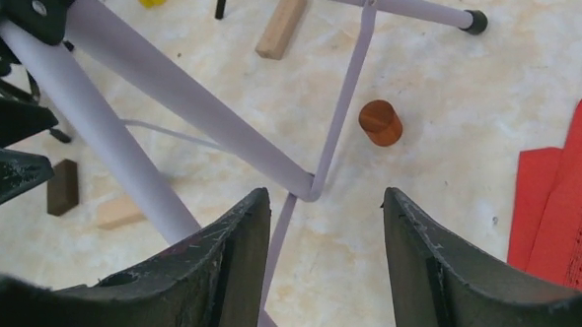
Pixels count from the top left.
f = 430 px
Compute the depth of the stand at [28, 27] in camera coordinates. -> Around 12.3 centimeters.
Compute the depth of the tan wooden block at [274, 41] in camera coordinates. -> Around 43.4 centimeters.
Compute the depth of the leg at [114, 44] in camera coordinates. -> Around 16.6 centimeters.
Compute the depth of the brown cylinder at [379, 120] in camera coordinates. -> Around 33.2 centimeters.
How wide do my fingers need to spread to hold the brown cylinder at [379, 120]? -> I'd say 2.7 centimeters.
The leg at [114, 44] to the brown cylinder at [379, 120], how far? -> Looks like 20.6 centimeters.
